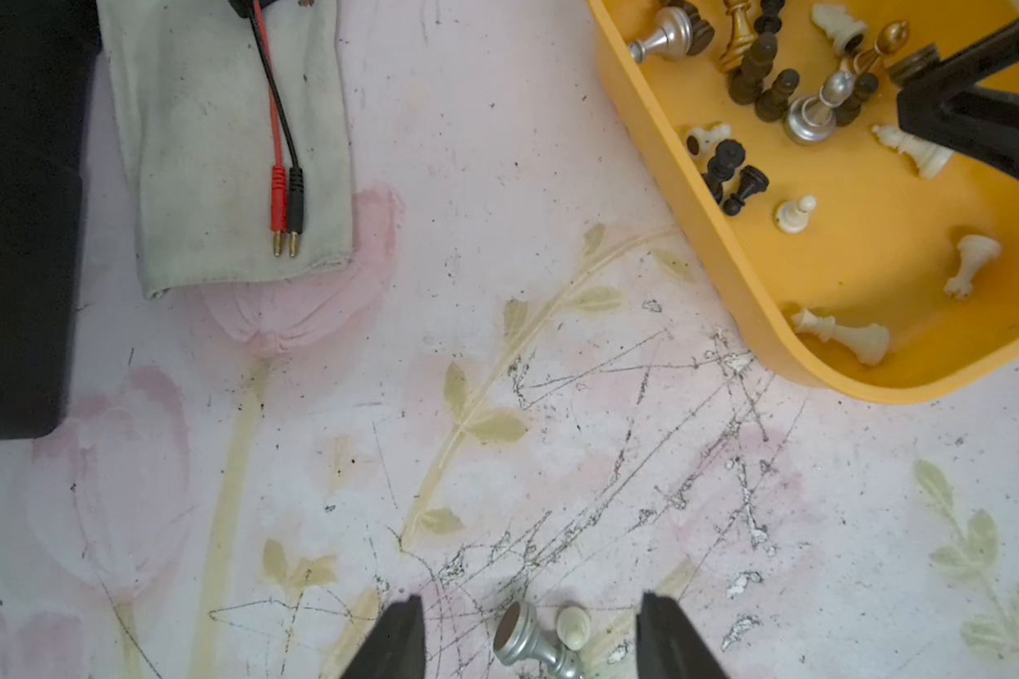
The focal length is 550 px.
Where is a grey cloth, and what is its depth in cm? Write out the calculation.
Position in the image: (189, 85)
Endpoints: (110, 70), (335, 43)
Apparent size = sqrt((335 - 110)^2 + (70 - 43)^2) = 227 px
Real size: about 11.9 cm
Distance = focal length * real size / apparent size = 550 * 11.9 / 227 = 28.8 cm
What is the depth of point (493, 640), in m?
0.26
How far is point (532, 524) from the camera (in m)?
0.27
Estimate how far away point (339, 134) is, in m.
0.30
